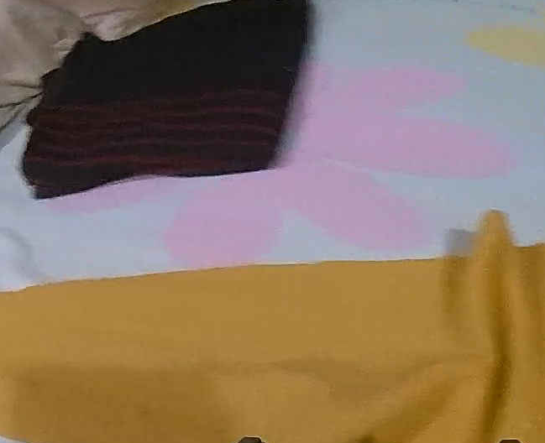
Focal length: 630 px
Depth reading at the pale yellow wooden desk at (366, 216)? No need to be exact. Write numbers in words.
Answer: can't see any pale yellow wooden desk
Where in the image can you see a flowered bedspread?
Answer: (473, 1)
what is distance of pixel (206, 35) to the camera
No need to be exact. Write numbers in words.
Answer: five hundred fourteen millimetres
